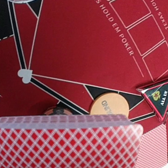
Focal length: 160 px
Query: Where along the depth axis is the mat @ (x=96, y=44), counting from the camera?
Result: Around 16.4 centimeters.
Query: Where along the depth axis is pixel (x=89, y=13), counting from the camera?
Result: Around 15.7 centimeters.
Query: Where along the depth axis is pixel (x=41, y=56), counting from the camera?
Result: Around 15.5 centimeters.
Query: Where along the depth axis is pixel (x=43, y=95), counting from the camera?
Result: Around 16.1 centimeters.
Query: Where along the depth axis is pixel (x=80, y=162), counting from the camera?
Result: Around 5.5 centimeters.
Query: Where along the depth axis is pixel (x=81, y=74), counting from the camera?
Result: Around 16.6 centimeters.
